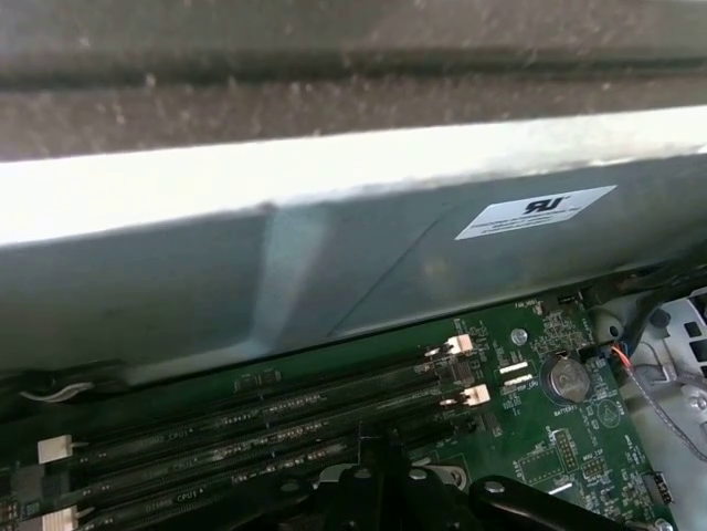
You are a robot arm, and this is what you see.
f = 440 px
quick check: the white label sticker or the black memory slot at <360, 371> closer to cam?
The white label sticker.
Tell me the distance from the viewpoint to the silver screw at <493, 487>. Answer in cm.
9.9cm.
